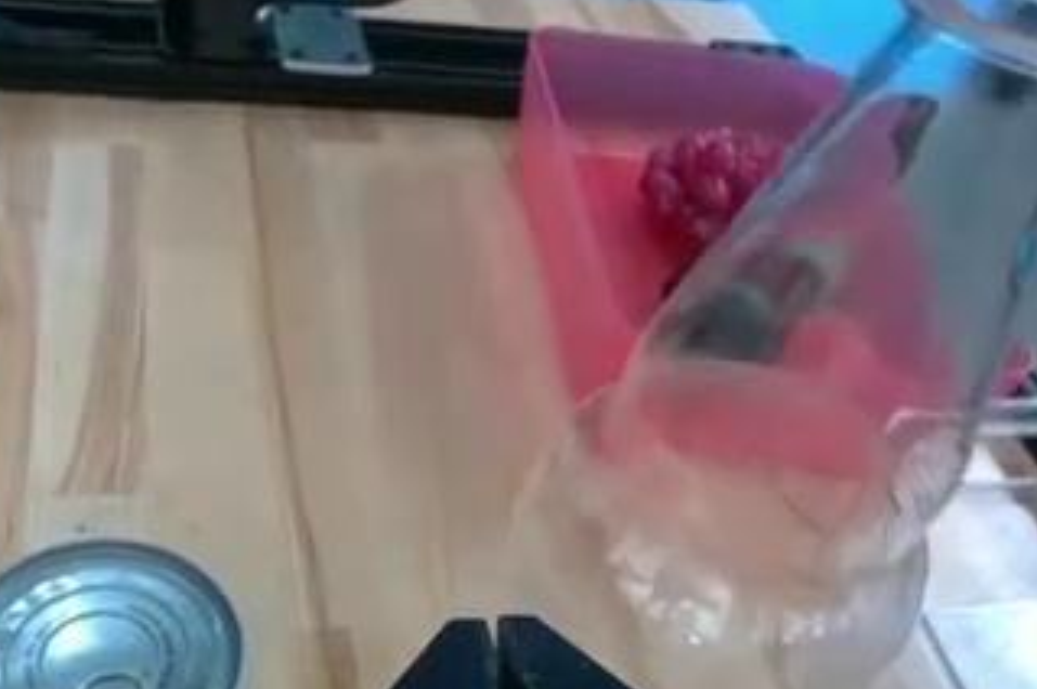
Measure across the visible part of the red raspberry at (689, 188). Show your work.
True span ≈ 6.0 cm
Edge pixels: (657, 221), (744, 134)
Apparent span = √((744 − 657)² + (221 − 134)²) = 123 px
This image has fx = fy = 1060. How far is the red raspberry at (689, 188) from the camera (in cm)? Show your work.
Distance from the camera = focal length × true span ÷ apparent span = 1060 × 6.0 ÷ 123 = 51.7 cm
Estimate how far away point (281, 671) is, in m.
0.36
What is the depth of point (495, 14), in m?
0.70
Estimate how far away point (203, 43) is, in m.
0.56
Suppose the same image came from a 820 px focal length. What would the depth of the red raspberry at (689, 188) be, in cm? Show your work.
Distance from the camera = focal length × true span ÷ apparent span = 820 × 6.0 ÷ 123 = 40.0 cm
